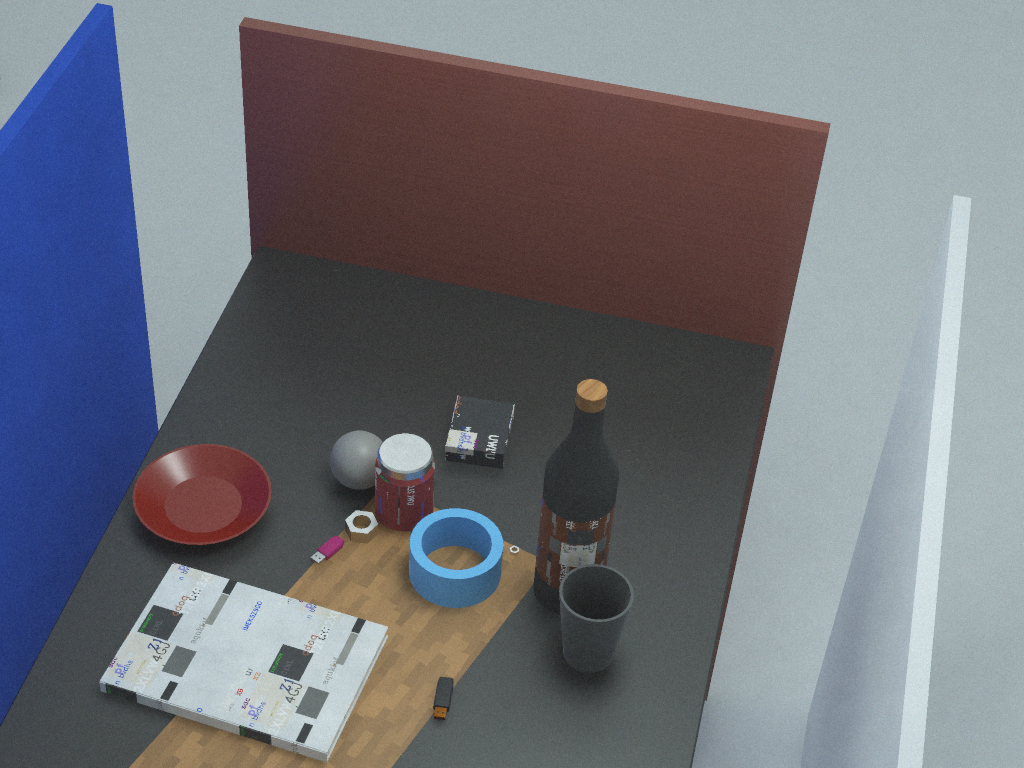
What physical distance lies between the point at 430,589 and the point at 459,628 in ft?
0.17

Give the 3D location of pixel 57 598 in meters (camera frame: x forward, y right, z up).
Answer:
(2.431, -0.602, -0.284)

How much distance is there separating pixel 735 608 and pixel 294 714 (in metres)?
1.24

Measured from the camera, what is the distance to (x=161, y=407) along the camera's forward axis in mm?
3196

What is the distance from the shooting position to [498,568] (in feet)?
6.47

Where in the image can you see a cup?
[593,602]

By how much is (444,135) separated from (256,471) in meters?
0.47

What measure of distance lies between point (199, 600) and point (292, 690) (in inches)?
6.13

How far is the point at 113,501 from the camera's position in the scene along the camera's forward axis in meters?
2.57

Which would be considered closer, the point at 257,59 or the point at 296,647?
the point at 296,647

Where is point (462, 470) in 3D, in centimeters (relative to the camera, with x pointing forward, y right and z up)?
(211.9, -5.7, -10.0)

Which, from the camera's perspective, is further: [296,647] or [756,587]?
[756,587]

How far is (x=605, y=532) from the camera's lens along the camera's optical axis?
189.8 centimetres

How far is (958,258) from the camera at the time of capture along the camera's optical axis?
6.645 ft

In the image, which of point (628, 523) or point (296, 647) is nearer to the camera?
point (296, 647)

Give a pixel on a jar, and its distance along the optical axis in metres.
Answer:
(404, 481), 1.988 metres

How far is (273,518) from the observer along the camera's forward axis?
2049 mm

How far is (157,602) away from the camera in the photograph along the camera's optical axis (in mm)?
1933

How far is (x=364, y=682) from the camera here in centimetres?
189.1
